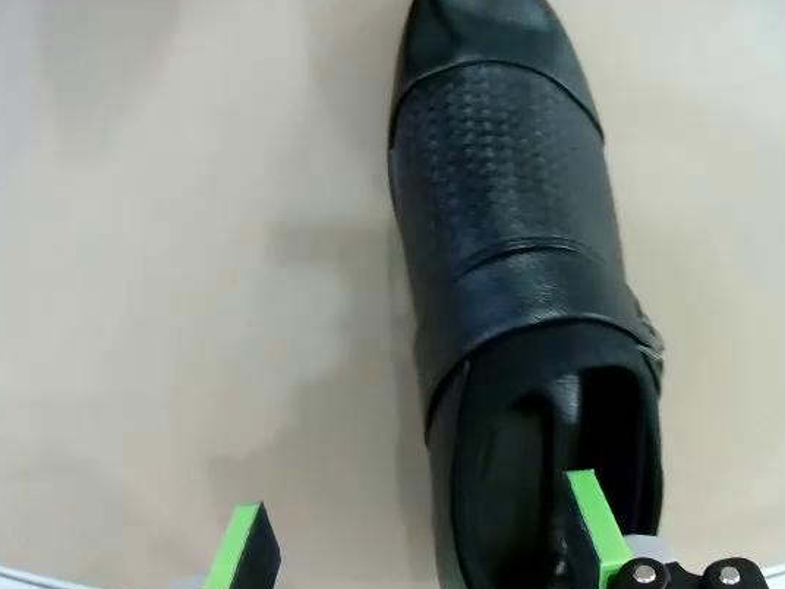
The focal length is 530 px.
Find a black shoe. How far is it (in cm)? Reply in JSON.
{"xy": [539, 349], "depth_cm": 12.6}
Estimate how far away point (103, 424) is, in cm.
20.1
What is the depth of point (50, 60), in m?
0.174
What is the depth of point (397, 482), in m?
0.223
